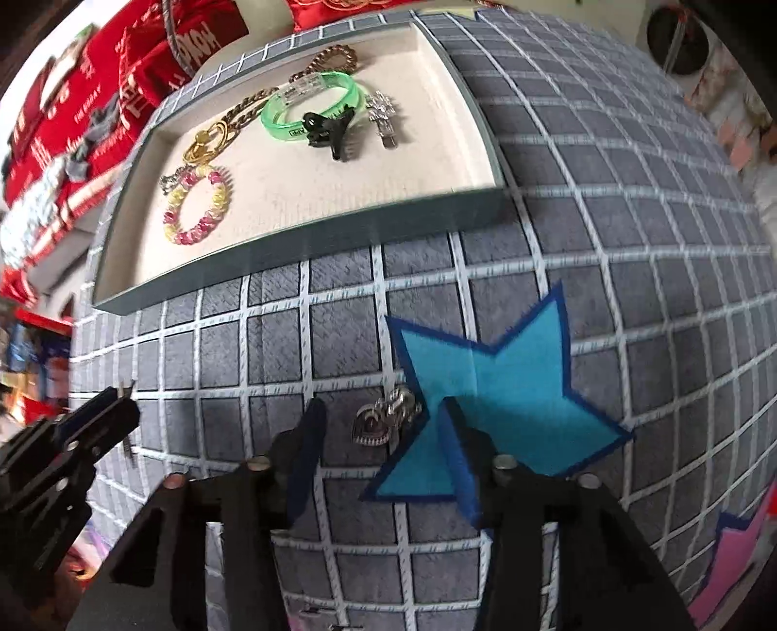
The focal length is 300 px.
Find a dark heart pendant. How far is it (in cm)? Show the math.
Location: (370, 428)
Edges: (353, 423), (390, 428)
Size in the image = √((390 − 353)² + (428 − 423)²) = 37 px
Real size ≈ 1.7 cm
Depth = focal length × real size / size in the image = 300 × 1.7 / 37 = 13.8 cm
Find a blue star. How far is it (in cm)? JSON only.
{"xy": [514, 390], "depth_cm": 12.3}
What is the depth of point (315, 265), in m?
0.154
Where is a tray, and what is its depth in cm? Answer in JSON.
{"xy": [297, 205], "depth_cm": 16.1}
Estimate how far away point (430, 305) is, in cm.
13.8
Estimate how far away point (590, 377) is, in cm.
11.6
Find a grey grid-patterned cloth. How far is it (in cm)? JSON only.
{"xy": [627, 253], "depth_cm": 12.0}
